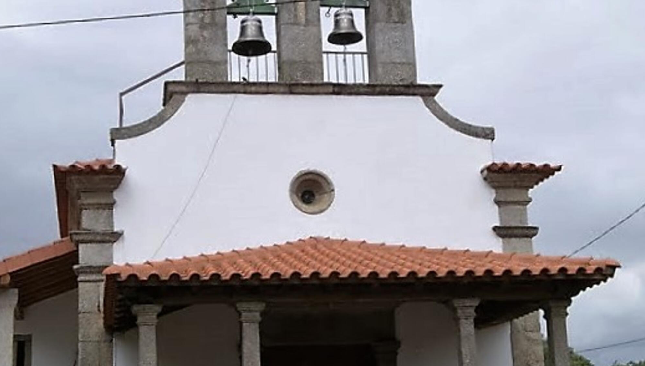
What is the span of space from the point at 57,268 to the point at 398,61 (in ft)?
13.6

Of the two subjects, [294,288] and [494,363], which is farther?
[494,363]

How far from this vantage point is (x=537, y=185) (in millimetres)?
11128

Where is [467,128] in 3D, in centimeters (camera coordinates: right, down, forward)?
(153, -57, 1116)

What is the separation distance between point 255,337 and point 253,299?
30 centimetres

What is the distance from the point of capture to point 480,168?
36.3 feet

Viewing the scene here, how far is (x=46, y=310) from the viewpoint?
40.1 ft

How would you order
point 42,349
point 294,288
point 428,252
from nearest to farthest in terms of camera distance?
point 294,288, point 428,252, point 42,349

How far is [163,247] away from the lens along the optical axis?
1021cm

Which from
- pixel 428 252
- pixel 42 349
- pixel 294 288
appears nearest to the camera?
pixel 294 288

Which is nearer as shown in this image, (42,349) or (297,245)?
(297,245)

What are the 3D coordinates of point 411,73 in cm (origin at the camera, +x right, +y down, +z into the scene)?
(94, -115, 1114)

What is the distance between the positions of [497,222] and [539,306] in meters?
1.88

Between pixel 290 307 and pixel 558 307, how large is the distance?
7.49ft

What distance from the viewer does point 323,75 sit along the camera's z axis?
430 inches

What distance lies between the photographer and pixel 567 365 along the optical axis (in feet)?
29.9

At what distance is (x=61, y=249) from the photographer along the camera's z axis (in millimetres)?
10206

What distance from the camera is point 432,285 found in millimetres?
8784

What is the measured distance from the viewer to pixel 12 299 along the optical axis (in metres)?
10.3

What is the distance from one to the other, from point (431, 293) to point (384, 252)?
114cm

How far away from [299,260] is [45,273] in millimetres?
3034

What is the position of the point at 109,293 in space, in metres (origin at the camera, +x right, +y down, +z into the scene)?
(-1.74, 0.91, 8.61)

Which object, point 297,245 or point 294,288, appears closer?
point 294,288
